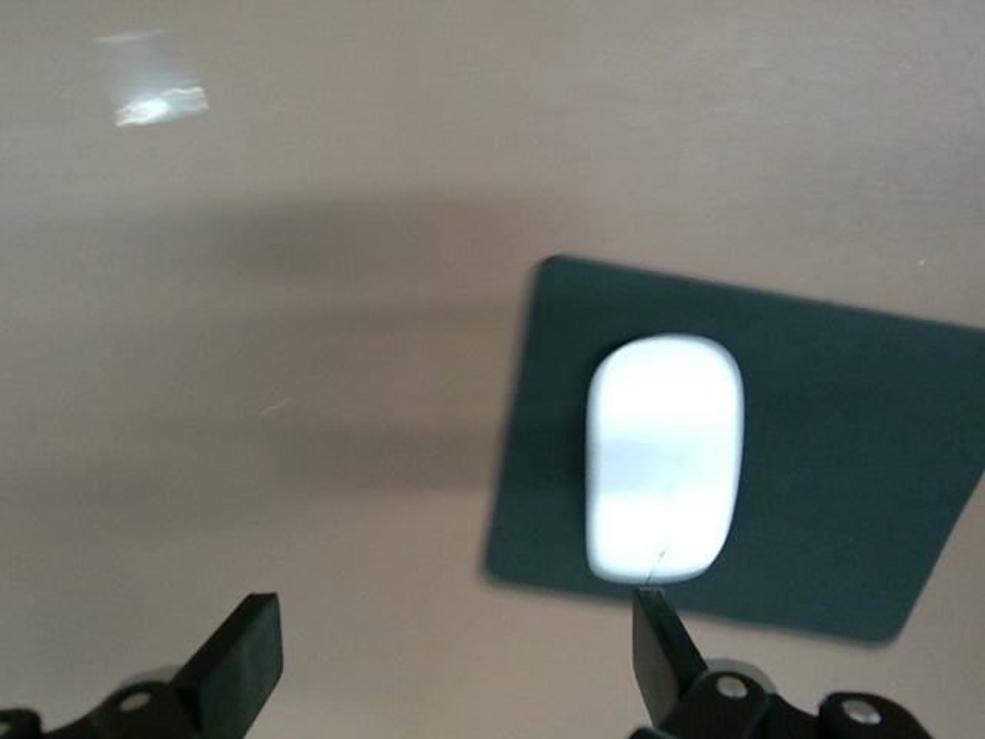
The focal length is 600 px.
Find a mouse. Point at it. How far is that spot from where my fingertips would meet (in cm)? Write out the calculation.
Where the fingertips would meet: pixel (459, 601), depth ~ 16.4 cm
Mouse: pixel (665, 458), depth ~ 24.3 cm
Ahead = object depth - fingertip depth = 24.3 - 16.4 = 7.9 cm
Right of the fingertips ~ 7.9 cm
Down from the fingertips ~ -2.9 cm
Total distance = sqrt(ahead**2 + right**2 + down**2) = sqrt(7.9**2 + 7.9**2 + (-2.9)**2) = 11.5 cm
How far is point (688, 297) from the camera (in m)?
0.241
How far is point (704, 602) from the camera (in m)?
0.291
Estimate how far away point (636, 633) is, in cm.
14.4
